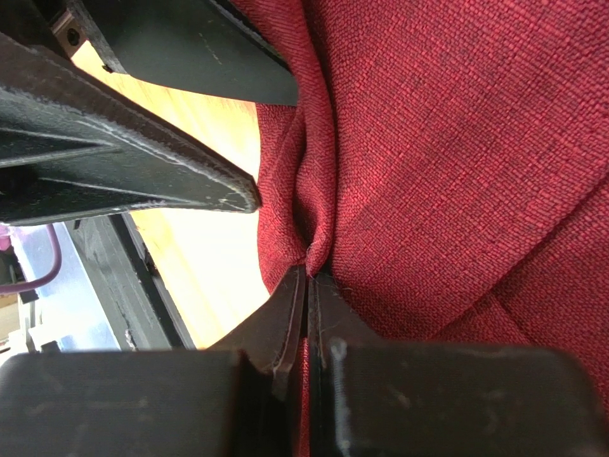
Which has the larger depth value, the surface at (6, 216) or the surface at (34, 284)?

It would be the surface at (34, 284).

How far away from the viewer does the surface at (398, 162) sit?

Its depth is about 11.0cm.

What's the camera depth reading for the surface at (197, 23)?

Its depth is about 11.7cm.

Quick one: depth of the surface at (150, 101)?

Depth: 22.5cm.

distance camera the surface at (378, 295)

I'd estimate 12.4cm.

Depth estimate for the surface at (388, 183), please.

About 11.3cm.

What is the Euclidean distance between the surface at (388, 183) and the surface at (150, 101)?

Looks like 16.7cm.

